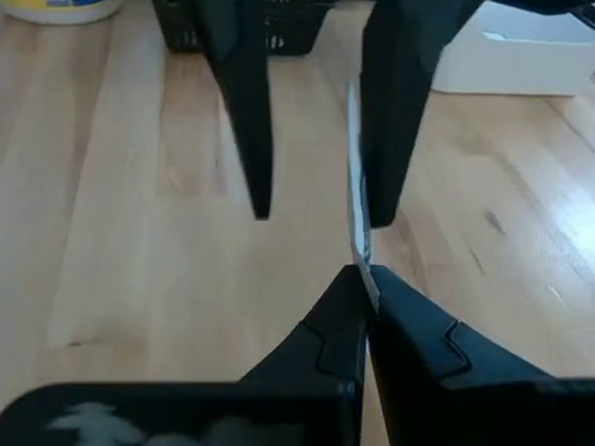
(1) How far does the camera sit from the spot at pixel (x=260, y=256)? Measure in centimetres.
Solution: 25.5 cm
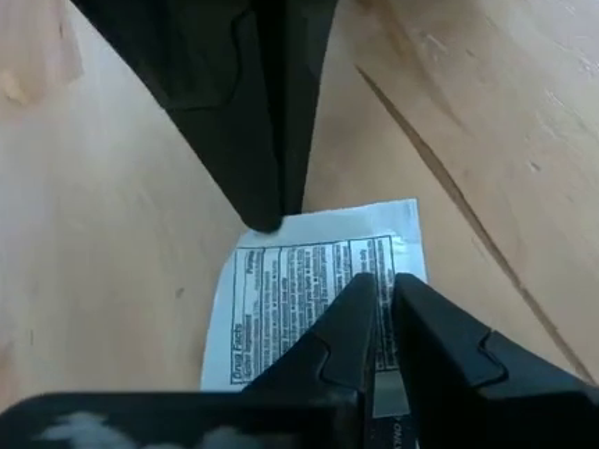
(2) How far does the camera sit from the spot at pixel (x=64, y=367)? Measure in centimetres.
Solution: 13.3 cm
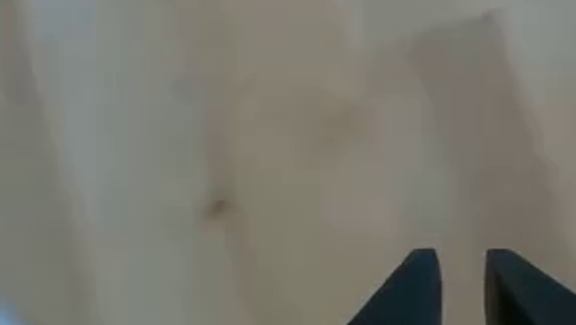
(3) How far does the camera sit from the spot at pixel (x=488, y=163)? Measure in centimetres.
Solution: 17.4 cm
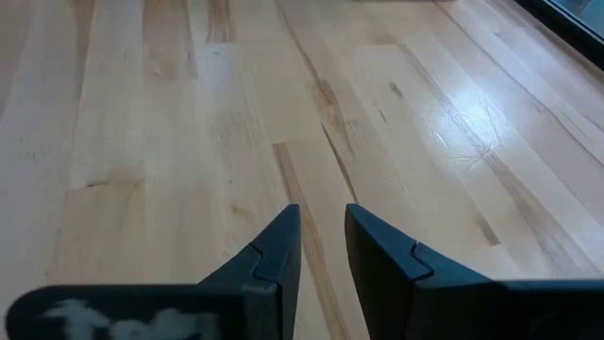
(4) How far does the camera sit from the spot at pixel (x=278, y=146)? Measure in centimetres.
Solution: 22.7 cm
